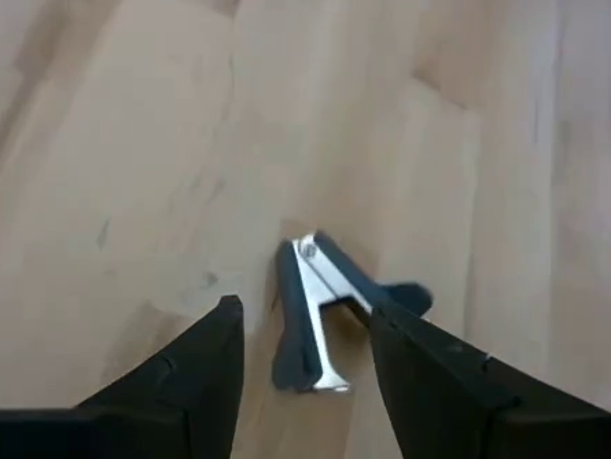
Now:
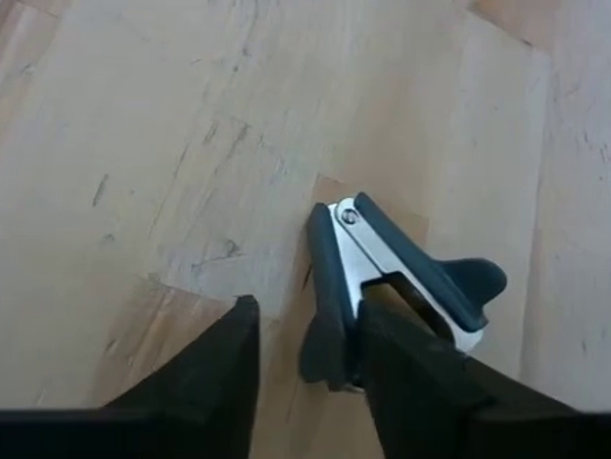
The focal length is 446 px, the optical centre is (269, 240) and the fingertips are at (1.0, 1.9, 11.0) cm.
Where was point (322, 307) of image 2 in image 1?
[288, 325]
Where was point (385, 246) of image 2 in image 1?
[339, 274]
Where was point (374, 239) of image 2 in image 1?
[329, 268]
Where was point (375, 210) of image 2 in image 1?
[331, 244]
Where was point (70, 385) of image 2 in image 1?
[80, 392]
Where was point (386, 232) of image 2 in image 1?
[339, 263]
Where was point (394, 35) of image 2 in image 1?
[349, 100]
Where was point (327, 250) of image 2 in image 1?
[291, 278]
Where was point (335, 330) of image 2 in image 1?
[300, 344]
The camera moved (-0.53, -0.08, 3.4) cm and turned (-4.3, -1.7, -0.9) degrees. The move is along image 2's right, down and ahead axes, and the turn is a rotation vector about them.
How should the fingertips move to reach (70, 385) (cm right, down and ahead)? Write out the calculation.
Match in image 1: (80, 392)
Lens distortion: small
Corrected for the turn = (80, 392) rotated by (4.3, 1.7, 0.9) degrees = (97, 351)
Disparity in y = 351 - 385 = -34 px
Pixels from centre = 351 - 240 = 111 px
Depth = (focal length × move down - pixels from centre × move ahead) / disparity = (446 × (-0.08) - 111 × 3.4) / (-34) = (-35.68 - 377.4) / (-34) = -413.08 / (-34) = 12.1 cm
Right of the camera = (x - centre x) × depth / focal length = (70 - 269) × 12.1 / 446 = -5.4 cm
Down from the camera = (y - centre y) × depth / focal length = (385 - 240) × 12.1 / 446 = 3.9 cm
From the fingertips = (right, down, depth) - fingertips = (-5.4, 3.9, 12.1) - (1.0, 1.9, 11.0) = (-6.4, 2.0, 1.1) cm
Between the fingers? no
